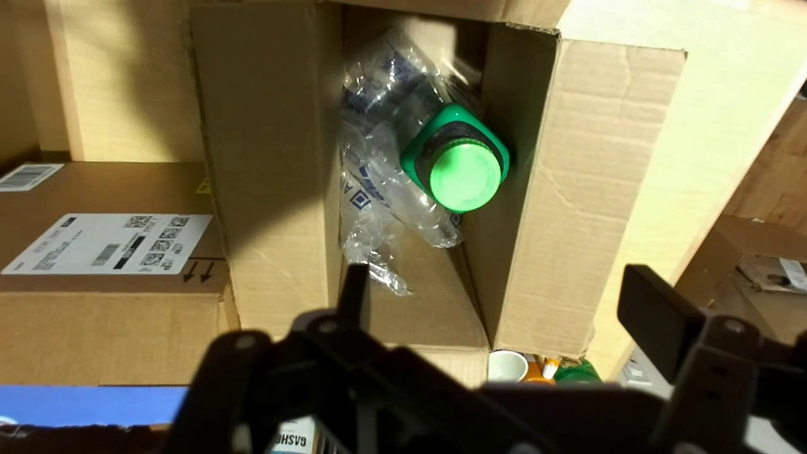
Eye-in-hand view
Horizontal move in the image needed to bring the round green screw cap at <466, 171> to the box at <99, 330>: left.
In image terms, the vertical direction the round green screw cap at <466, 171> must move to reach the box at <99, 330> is down.
